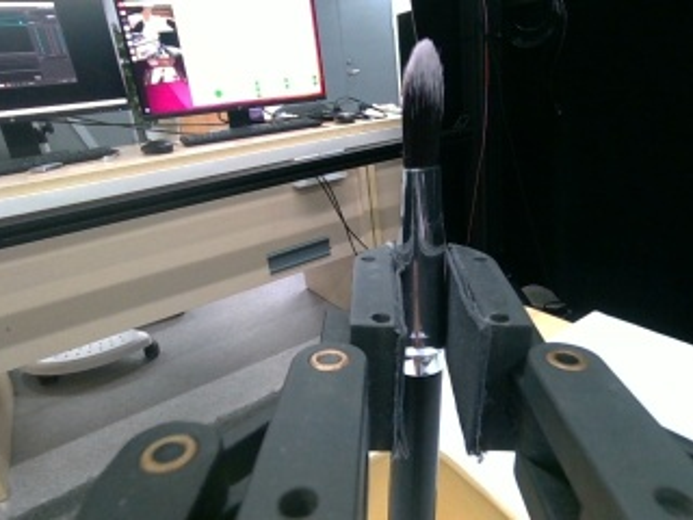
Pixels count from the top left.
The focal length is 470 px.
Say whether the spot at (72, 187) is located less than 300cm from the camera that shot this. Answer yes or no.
yes
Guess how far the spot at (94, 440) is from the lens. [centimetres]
138.4cm
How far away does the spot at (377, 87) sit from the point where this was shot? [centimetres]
352.2cm
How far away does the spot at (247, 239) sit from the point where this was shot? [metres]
1.371m
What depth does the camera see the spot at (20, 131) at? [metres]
1.437m
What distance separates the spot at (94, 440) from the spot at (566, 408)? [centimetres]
160.3cm
